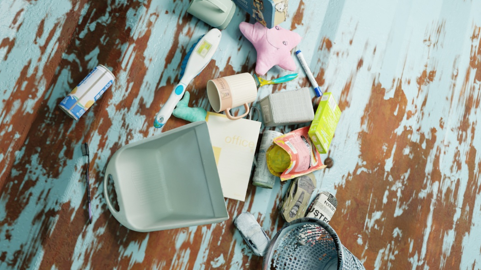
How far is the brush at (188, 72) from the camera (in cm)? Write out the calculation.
Edges: (220, 30), (153, 122)
Actual size across the view ≈ 27.9 cm
Apparent size = √((220 - 153)² + (122 - 30)²) = 114 px
Focal length ≈ 420 px
Distance = focal length × actual size / apparent size = 420 × 27.9 / 114 = 102.8 cm
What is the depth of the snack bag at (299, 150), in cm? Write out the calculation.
Edges: (268, 167), (317, 149)
Actual size across the view ≈ 13.6 cm
Apparent size = √((317 - 268)² + (167 - 149)²) = 52 px
Distance = focal length × actual size / apparent size = 420 × 13.6 / 52 = 109.8 cm
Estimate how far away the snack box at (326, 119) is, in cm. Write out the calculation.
Edges: (333, 97), (315, 147)
Actual size across the view ≈ 14.5 cm
Apparent size = √((333 - 315)² + (147 - 97)²) = 53 px
Distance = focal length × actual size / apparent size = 420 × 14.5 / 53 = 114.9 cm
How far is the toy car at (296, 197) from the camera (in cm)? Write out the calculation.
Edges: (308, 173), (288, 222)
Actual size across the view ≈ 13.9 cm
Apparent size = √((308 - 288)² + (222 - 173)²) = 53 px
Distance = focal length × actual size / apparent size = 420 × 13.9 / 53 = 110.2 cm
